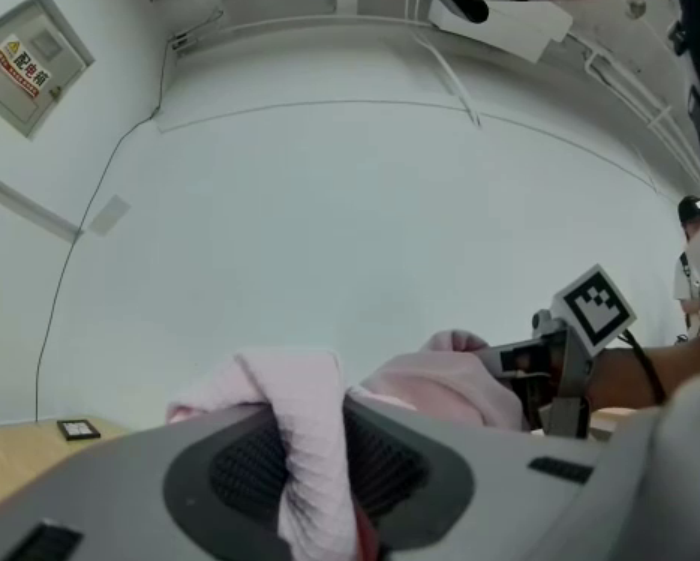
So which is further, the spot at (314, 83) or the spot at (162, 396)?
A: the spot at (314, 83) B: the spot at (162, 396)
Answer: A
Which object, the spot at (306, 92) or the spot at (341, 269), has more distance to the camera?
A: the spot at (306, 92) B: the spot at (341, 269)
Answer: A
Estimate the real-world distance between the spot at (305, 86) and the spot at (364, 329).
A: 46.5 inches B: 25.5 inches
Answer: A
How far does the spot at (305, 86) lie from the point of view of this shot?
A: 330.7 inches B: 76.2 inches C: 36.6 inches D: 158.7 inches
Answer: C
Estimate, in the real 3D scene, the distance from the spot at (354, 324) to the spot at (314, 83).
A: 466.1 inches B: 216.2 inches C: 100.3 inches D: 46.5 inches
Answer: D
